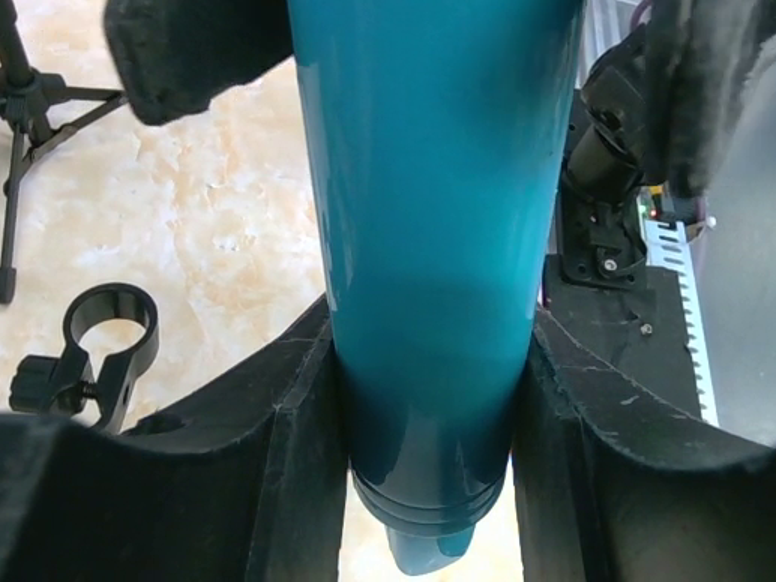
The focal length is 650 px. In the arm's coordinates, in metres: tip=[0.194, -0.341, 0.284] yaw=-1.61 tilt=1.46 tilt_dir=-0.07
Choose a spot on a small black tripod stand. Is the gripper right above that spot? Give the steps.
Small black tripod stand: pixel (17, 95)
Where the gripper would land: (328, 512)
Offset right in the picture ≈ -0.207 m
Offset up in the picture ≈ 0.205 m
Picture right, in the arm's axes = (cos(yaw), sin(yaw)) = (cos(-1.61), sin(-1.61)) = (-0.039, -0.999)
Picture up, in the arm's axes = (-sin(yaw), cos(yaw)) = (0.999, -0.039)
Move = offset right · picture right + offset up · picture up = -0.207 · (-0.039, -0.999) + 0.205 · (0.999, -0.039) = (0.213, 0.199) m
Target = tip + move = (0.194, -0.341) + (0.213, 0.199) = (0.407, -0.142) m
Distance to move = √(0.213² + 0.199²) = 0.291 m
Lined up (within 0.02 m)? 0.291 ≥ 0.02, so no
